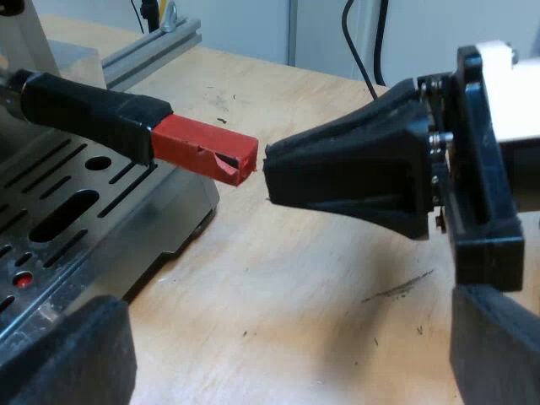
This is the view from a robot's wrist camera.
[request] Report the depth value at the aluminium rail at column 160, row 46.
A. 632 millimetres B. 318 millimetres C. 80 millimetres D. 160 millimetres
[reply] A.
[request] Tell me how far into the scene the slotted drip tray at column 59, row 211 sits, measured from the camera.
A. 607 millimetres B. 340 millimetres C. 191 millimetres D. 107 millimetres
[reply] B.
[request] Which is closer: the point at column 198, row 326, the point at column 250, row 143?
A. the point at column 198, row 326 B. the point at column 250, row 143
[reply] B.
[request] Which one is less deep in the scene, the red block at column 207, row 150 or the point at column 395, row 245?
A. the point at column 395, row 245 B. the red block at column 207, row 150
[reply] B.
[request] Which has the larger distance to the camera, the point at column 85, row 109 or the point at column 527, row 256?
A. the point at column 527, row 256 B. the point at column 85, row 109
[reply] A.
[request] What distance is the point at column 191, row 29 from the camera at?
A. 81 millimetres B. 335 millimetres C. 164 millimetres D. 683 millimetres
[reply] D.
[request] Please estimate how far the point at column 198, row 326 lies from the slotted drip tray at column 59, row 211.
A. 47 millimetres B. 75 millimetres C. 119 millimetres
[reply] C.
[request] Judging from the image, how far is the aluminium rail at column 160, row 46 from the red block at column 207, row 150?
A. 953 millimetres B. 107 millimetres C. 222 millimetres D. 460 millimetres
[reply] D.
